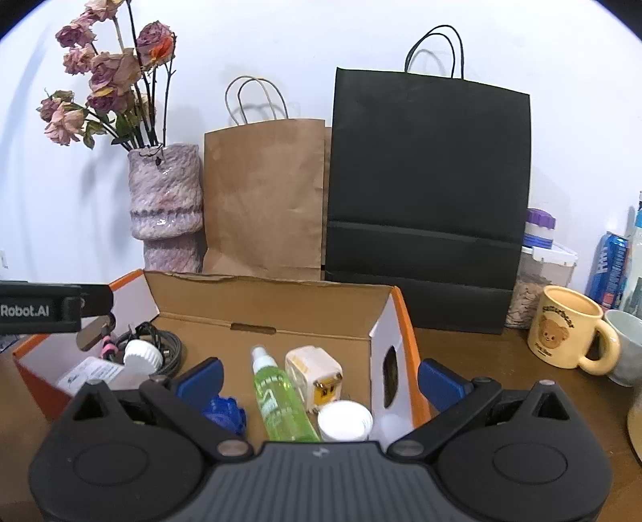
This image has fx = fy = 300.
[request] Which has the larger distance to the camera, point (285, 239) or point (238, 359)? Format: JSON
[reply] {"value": "point (285, 239)"}
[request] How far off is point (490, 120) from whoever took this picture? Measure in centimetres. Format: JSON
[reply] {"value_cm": 27.0}
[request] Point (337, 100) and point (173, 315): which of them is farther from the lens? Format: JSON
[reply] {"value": "point (173, 315)"}
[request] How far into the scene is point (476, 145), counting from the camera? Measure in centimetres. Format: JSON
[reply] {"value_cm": 28.6}
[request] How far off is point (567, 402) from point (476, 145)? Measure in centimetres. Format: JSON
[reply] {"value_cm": 32.0}
